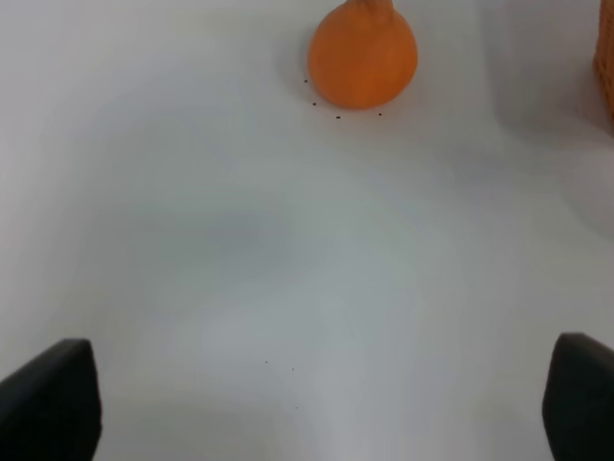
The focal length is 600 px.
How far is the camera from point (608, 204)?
0.363 m

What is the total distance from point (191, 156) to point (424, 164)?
15.1 centimetres

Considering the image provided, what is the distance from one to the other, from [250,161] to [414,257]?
12.3 centimetres

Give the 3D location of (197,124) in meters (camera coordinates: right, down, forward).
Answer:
(-0.075, -0.072, 0.412)

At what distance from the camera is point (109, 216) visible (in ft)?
1.256

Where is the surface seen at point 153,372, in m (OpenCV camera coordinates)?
(-0.083, 0.077, 0.328)

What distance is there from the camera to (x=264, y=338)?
1.106ft

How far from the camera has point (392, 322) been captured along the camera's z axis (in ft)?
1.101

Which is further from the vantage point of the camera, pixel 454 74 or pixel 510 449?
pixel 454 74

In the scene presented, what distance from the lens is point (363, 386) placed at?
1.052 ft

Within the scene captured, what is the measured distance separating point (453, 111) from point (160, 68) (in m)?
0.210

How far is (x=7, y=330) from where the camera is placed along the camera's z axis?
0.344 m

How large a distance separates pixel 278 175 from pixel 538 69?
191mm

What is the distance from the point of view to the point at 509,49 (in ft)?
1.384

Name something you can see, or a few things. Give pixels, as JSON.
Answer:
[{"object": "orange", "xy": [362, 56]}, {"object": "basket", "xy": [611, 64]}]

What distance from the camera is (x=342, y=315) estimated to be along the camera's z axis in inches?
13.30
